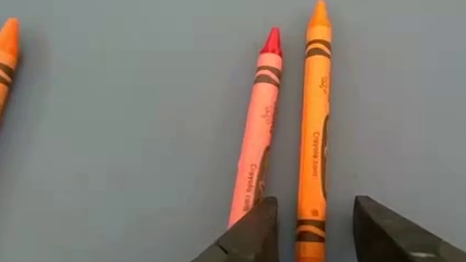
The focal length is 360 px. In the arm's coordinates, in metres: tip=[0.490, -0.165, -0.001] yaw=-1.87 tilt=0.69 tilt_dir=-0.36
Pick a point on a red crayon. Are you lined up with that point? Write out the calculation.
Red crayon: pixel (257, 127)
Spot straight below the gripper: (313, 219)
Error right in the picture ≈ -0.017 m
Error up in the picture ≈ 0.026 m
Picture right, in the arm's axes = (cos(yaw), sin(yaw)) = (cos(-1.87), sin(-1.87)) = (-0.295, -0.956)
Picture up, in the arm's axes = (-sin(yaw), cos(yaw)) = (0.956, -0.295)
Move = error right × picture right + error up × picture up = -0.017 × (-0.295, -0.956) + 0.026 × (0.956, -0.295) = (0.030, 0.009) m
Goal = tip + move = (0.490, -0.165) + (0.030, 0.009) = (0.520, -0.156) m
Length of the move = √(0.030² + 0.009²) = 0.031 m
Lined up (within 0.02 m)? 0.031 ≥ 0.02, so no
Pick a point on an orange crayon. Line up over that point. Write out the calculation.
Orange crayon: pixel (313, 127)
Spot straight below the gripper: (313, 219)
Error right in the picture ≈ -0.001 m
Error up in the picture ≈ 0.027 m
Picture right, in the arm's axes = (cos(yaw), sin(yaw)) = (cos(-1.87), sin(-1.87)) = (-0.295, -0.956)
Picture up, in the arm's axes = (-sin(yaw), cos(yaw)) = (0.956, -0.295)
Move = error right × picture right + error up × picture up = -0.001 × (-0.295, -0.956) + 0.027 × (0.956, -0.295) = (0.026, -0.007) m
Goal = tip + move = (0.490, -0.165) + (0.026, -0.007) = (0.516, -0.172) m
Length of the move = √(0.026² + (-0.007)²) = 0.027 m
Lined up before the move (within 0.02 m)? 0.027 ≥ 0.02, so no
